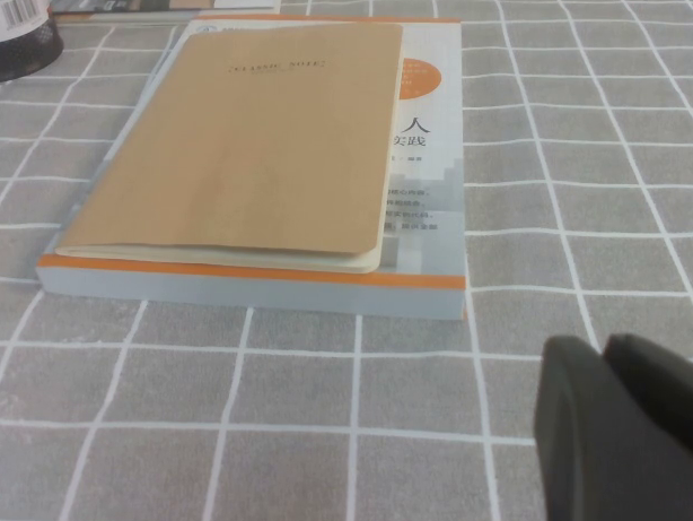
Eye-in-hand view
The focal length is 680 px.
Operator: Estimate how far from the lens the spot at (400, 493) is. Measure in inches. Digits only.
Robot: 9.2
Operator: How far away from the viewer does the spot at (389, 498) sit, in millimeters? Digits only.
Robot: 231
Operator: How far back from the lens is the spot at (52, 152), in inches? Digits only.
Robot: 15.4
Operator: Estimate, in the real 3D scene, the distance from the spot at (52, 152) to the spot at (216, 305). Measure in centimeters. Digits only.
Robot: 16.7
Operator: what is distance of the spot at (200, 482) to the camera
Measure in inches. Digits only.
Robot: 9.3
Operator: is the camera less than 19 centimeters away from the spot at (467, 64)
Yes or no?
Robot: No.
